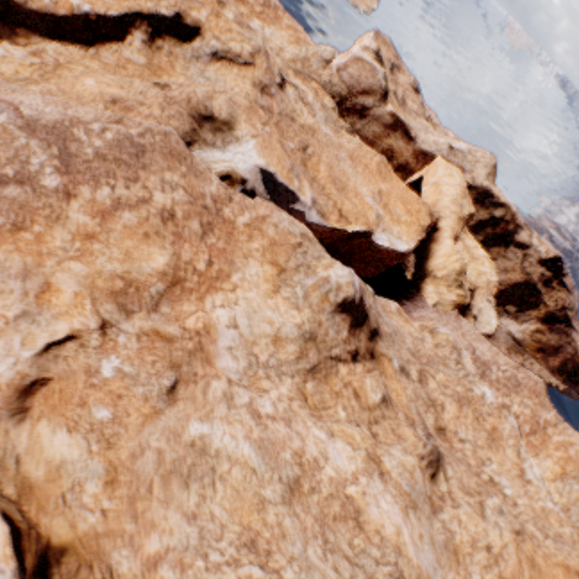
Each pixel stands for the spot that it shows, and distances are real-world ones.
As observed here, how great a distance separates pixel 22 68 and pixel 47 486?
2194 centimetres

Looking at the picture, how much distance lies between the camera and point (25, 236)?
19.3m

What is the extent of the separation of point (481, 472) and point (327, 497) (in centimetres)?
1294

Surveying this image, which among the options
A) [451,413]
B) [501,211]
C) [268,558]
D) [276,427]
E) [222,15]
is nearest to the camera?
[268,558]

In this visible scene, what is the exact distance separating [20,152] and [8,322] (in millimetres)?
6567

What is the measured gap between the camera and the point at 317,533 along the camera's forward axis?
1922cm

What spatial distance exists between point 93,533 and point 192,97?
22475 millimetres

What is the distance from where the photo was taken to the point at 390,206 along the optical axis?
1831 inches

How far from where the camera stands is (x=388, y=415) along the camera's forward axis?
27336mm

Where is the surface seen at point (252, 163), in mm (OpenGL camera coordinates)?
(-1905, 6724, -30776)

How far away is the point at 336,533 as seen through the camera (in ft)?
65.7

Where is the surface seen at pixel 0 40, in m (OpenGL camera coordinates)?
(-14.19, 12.29, -28.87)

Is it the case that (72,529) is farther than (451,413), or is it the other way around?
(451,413)

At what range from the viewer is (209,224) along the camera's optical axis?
2612cm

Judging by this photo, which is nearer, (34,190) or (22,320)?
(22,320)

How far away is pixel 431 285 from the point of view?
49.4 metres

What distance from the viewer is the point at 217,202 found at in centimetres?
2707

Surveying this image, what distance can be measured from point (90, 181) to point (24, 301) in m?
6.06

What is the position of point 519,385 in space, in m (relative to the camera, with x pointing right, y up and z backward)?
(17.84, -7.41, -43.62)

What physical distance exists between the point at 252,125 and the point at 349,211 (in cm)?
961

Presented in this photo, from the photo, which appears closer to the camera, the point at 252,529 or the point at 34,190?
the point at 252,529

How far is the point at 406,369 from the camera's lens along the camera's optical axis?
105 feet

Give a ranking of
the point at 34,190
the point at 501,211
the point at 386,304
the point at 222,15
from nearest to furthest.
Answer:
the point at 34,190
the point at 386,304
the point at 222,15
the point at 501,211
